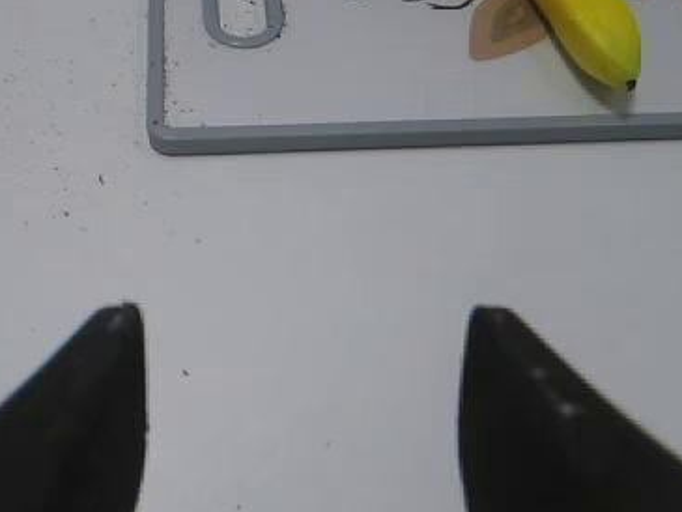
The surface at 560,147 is 0.0cm above the work surface.
